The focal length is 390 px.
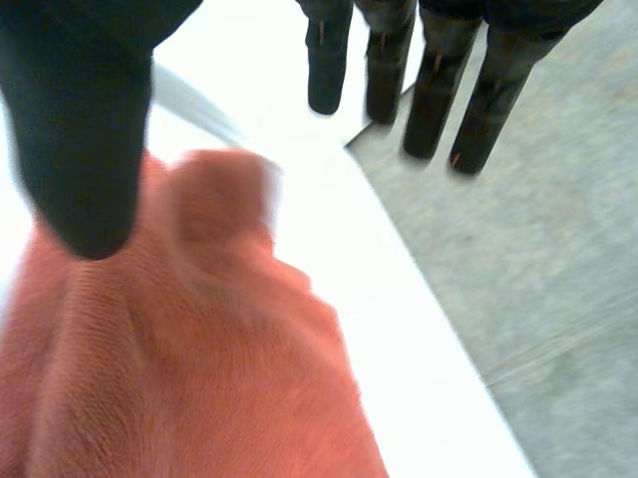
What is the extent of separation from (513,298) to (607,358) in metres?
0.13

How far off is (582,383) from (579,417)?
0.04 metres

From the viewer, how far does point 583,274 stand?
53.2 cm

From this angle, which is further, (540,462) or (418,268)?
(418,268)

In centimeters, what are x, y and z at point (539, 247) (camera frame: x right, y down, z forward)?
(33.3, 1.7, 58.0)

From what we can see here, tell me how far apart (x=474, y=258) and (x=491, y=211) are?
8.3cm

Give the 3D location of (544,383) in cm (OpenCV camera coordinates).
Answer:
(31.1, 20.1, 52.8)

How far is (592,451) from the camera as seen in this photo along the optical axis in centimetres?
47.6

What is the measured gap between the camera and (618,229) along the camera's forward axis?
52.1 cm

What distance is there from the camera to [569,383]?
50.9 centimetres

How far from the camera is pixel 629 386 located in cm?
47.0

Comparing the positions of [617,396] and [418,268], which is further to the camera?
[418,268]

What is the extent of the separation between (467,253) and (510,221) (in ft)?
0.28

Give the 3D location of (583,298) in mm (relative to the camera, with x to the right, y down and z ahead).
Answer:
(361, 84, 524)

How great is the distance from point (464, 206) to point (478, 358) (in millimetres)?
254

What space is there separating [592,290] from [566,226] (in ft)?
0.32

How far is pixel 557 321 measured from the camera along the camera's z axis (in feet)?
1.76

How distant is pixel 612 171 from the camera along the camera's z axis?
544 mm

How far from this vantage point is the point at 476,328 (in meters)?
0.61

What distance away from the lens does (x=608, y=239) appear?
52.5cm

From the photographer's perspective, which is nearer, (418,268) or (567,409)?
(567,409)
